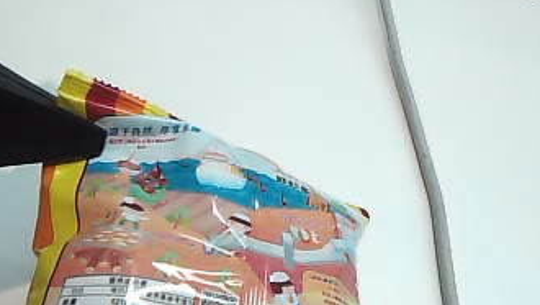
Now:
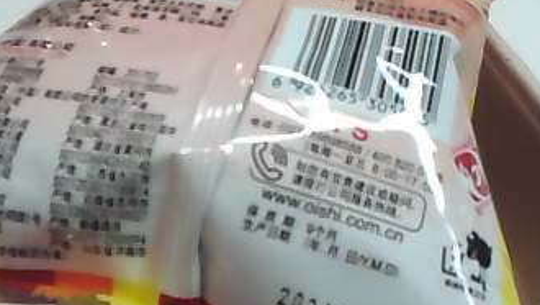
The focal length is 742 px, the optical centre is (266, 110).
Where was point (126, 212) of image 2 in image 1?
out of view
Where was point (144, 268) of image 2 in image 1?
out of view
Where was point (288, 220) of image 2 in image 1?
out of view
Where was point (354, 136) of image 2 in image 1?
out of view
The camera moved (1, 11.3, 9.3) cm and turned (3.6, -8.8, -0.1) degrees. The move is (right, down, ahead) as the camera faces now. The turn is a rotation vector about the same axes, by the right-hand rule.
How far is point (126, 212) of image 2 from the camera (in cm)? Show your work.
Match in image 1: out of view, so can't triangulate
Depth by eye: about 13.1 cm
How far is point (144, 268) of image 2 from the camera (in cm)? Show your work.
Match in image 1: out of view, so can't triangulate
Depth by eye: about 13.3 cm
